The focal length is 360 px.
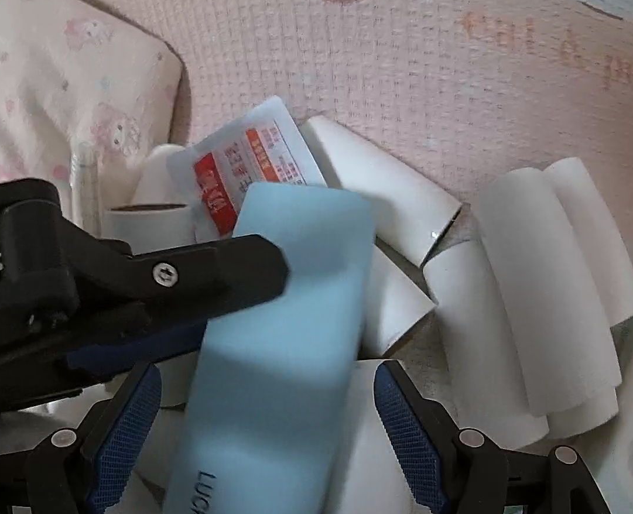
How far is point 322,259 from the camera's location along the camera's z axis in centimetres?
12.7

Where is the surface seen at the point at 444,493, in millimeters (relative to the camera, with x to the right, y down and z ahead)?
(28, 48, 59)

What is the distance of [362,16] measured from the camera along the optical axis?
7.30 inches

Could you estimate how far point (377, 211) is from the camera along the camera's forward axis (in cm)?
18.0

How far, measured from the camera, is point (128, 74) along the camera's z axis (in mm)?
215

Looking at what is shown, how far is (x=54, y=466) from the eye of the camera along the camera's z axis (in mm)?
49

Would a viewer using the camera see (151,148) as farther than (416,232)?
Yes

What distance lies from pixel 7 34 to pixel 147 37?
119mm

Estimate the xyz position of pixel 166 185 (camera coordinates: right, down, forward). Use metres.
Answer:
(-0.092, -0.045, 0.207)

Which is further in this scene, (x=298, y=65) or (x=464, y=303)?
(x=298, y=65)

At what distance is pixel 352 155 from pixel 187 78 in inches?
6.20

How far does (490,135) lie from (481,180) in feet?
0.103

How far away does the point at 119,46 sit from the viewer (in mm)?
208

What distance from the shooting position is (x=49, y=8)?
6.75 inches

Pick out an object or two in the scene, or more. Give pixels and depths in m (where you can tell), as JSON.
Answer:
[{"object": "pink mat", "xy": [439, 67], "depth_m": 0.194}, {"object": "light blue box", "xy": [275, 372]}, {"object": "white sachet", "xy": [248, 172], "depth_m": 0.183}]

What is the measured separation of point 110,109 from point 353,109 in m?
0.172

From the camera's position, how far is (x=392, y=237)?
179mm

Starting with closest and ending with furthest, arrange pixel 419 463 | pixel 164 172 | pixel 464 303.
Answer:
pixel 419 463 → pixel 464 303 → pixel 164 172
